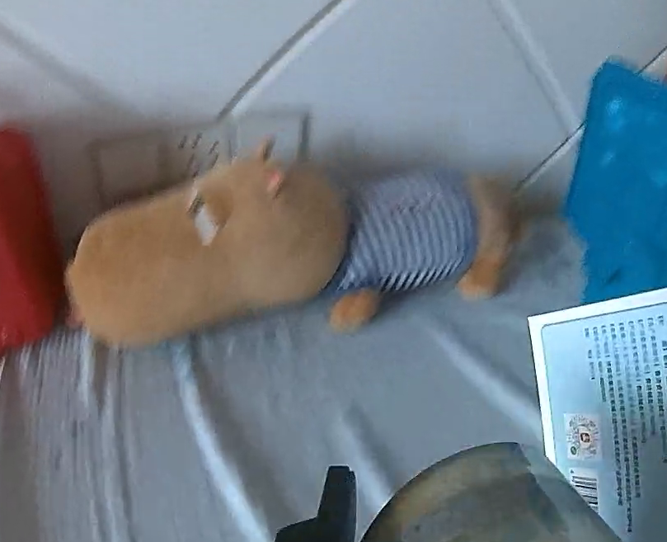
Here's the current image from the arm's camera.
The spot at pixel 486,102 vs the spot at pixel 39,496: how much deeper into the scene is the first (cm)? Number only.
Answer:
35.9
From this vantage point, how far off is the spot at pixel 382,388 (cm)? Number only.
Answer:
45.2
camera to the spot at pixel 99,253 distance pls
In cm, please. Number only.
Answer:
44.4
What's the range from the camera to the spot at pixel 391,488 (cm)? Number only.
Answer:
36.4
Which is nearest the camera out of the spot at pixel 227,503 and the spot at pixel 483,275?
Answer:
spot at pixel 227,503
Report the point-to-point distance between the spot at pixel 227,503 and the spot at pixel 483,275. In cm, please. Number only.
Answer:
37.0
